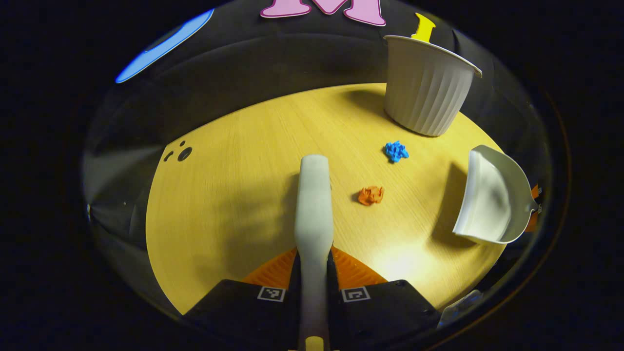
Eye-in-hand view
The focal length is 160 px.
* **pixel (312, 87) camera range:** 39 cm
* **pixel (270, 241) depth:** 18 cm
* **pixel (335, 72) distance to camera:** 35 cm
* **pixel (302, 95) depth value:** 38 cm
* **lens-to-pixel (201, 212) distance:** 21 cm
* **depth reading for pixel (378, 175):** 22 cm
